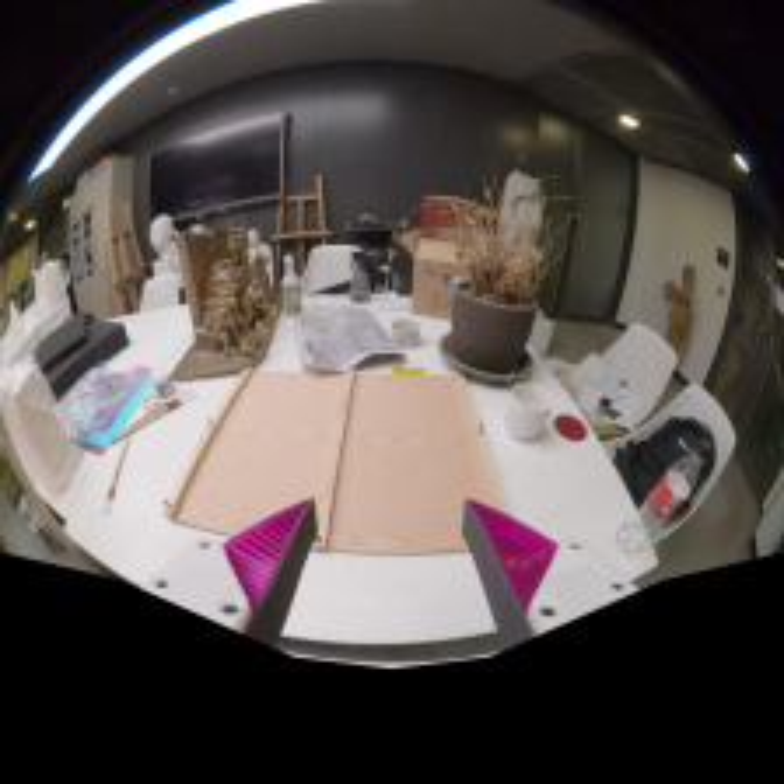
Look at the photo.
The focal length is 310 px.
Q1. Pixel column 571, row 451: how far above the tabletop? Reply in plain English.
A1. Its height is 0.0cm.

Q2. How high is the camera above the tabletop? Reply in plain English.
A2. The camera is at 42.0cm.

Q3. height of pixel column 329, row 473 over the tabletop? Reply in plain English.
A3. It's 1.8cm up.

